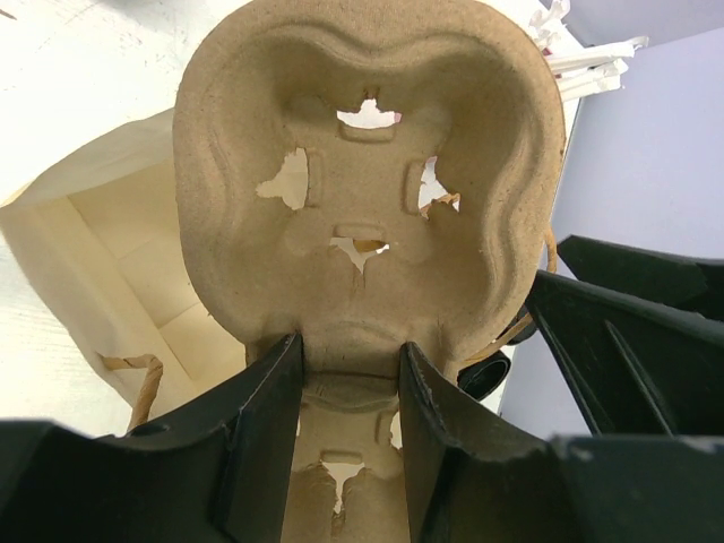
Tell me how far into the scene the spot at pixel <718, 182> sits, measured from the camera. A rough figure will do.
588 millimeters.

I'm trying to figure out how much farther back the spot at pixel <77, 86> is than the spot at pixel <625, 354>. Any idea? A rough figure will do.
195 millimeters.

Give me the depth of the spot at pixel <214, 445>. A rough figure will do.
62 millimeters.

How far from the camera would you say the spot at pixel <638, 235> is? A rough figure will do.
659 millimeters.

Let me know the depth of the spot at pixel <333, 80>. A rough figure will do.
125 millimeters.

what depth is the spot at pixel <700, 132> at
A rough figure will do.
616 millimeters.

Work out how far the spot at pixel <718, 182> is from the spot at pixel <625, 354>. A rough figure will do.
590 millimeters.

